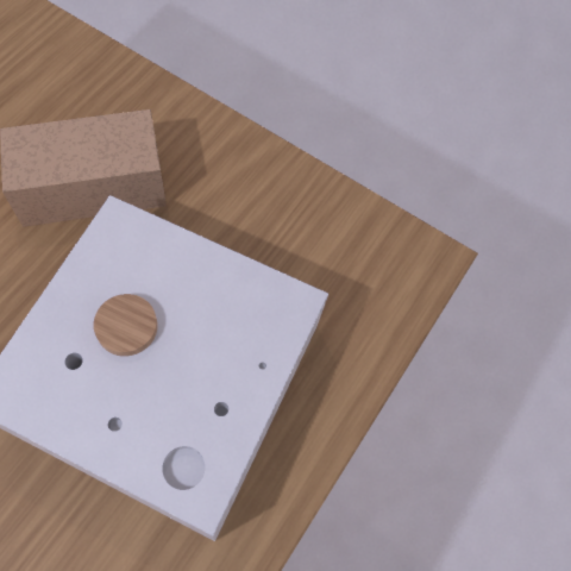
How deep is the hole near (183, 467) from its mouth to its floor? around 0.9 cm
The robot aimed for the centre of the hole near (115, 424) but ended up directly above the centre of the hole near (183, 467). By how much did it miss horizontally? around 5.7 cm
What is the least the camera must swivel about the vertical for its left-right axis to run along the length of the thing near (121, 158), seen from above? around 12 degrees
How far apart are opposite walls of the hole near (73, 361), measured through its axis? around 1.3 cm
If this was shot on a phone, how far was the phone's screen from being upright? around 65 degrees
